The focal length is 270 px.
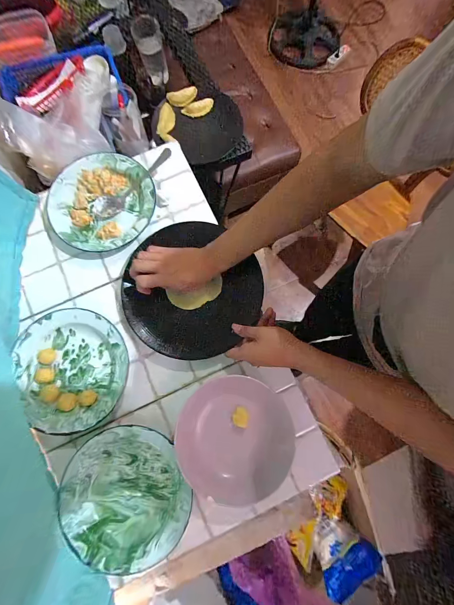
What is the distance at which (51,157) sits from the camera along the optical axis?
0.552 meters

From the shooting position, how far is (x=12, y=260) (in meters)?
0.536

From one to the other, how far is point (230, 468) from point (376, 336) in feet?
1.066

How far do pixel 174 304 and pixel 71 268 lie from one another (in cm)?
23.0

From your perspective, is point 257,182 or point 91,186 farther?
point 257,182

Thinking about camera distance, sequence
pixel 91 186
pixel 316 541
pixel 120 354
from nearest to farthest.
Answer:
pixel 120 354, pixel 91 186, pixel 316 541

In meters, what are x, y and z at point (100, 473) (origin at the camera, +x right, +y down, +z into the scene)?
(-0.221, 0.299, 0.466)

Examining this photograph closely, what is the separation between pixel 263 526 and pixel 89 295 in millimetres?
530

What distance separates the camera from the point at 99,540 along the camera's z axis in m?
0.439

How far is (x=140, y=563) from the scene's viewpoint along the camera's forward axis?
42.2cm

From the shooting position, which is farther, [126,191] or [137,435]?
[126,191]

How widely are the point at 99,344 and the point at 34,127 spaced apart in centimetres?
47.2

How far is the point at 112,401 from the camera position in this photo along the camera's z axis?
0.470 metres

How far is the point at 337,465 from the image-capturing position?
0.706 metres

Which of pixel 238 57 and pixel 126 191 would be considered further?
pixel 238 57

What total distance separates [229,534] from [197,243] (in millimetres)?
530

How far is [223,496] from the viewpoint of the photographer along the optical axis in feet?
1.384

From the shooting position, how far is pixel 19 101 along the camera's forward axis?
724 mm

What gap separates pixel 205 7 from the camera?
1209 mm

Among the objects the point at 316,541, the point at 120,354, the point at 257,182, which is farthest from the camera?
the point at 257,182

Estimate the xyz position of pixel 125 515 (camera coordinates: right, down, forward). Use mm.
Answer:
(-172, 364, 456)

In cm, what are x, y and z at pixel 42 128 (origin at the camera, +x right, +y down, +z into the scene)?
(-36.3, -34.3, 52.6)

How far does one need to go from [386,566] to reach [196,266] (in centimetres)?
86.6
